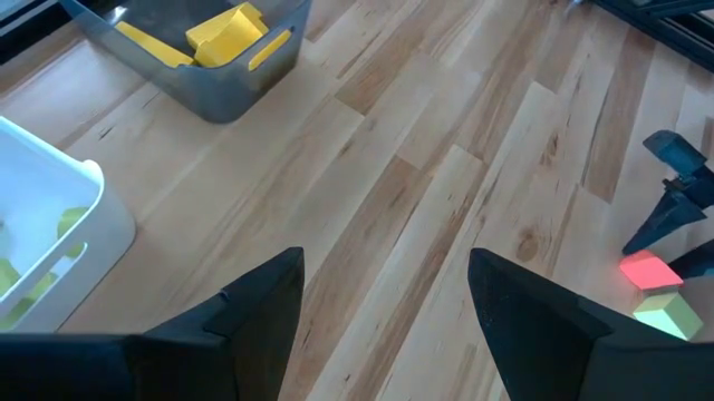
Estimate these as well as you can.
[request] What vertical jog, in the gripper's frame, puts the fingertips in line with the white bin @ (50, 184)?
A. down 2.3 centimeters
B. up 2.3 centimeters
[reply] A. down 2.3 centimeters
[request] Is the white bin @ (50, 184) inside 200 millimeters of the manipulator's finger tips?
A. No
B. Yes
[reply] A. No
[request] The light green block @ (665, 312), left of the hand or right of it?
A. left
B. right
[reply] B. right
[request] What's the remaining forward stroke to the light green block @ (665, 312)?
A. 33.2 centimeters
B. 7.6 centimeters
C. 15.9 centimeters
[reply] C. 15.9 centimeters
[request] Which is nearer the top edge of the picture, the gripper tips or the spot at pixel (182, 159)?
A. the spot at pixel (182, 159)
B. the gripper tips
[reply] A. the spot at pixel (182, 159)
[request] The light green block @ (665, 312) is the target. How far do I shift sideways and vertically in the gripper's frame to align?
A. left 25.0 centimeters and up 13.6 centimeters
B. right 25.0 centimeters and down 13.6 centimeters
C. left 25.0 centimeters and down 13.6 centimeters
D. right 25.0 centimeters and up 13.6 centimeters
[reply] B. right 25.0 centimeters and down 13.6 centimeters
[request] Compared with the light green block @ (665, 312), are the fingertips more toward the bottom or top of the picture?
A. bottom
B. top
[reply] B. top
